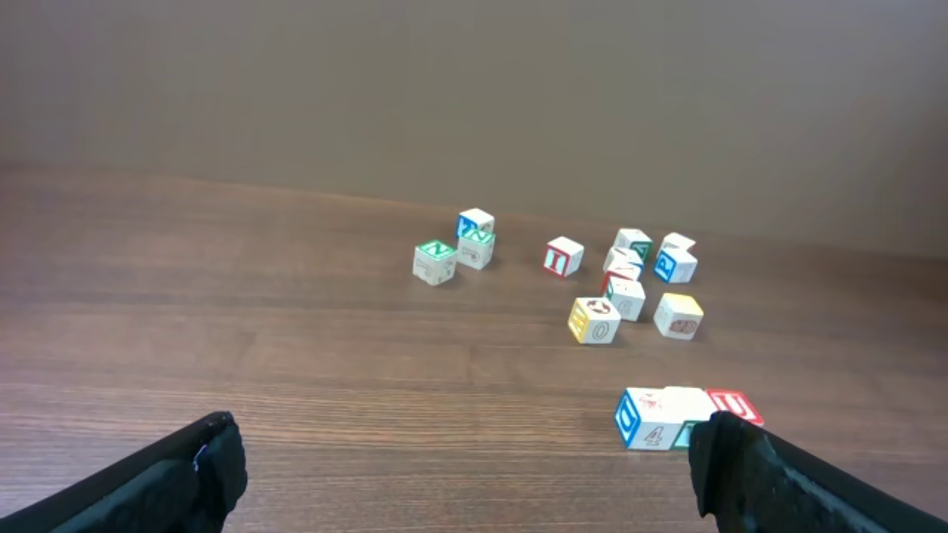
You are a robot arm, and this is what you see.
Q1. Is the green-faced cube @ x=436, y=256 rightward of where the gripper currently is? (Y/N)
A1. N

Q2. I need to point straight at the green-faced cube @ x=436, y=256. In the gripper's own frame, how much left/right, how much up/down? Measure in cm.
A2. left 3.6 cm / down 11.5 cm

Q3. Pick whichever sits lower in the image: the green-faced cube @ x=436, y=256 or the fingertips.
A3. the fingertips

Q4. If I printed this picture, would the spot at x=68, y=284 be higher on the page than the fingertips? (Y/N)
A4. Y

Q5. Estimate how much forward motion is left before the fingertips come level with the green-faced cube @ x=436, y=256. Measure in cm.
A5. 33.4 cm

